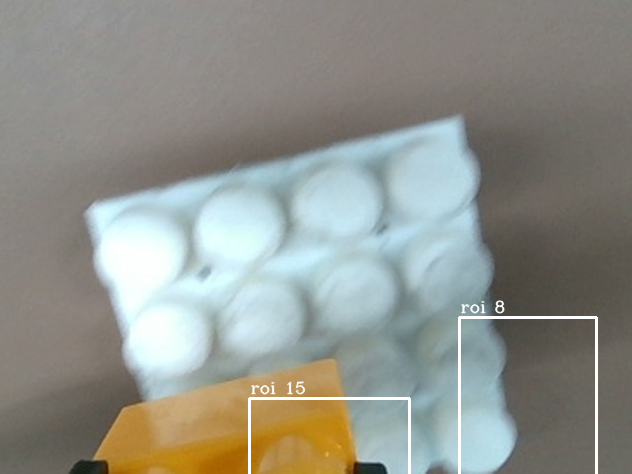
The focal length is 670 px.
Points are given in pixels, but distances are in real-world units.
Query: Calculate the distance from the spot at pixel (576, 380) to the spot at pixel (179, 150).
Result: 174 millimeters
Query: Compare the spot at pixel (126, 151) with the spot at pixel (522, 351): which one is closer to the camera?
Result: the spot at pixel (126, 151)
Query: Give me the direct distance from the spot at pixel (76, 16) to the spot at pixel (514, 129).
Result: 150 millimeters
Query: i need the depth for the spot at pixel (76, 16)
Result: 204 millimeters
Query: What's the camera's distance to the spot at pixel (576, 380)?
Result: 263 millimeters
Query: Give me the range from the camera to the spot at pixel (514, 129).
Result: 234 millimeters
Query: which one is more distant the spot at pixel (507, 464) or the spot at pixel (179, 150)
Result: the spot at pixel (507, 464)
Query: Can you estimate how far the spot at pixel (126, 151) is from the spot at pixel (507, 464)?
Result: 190 millimeters
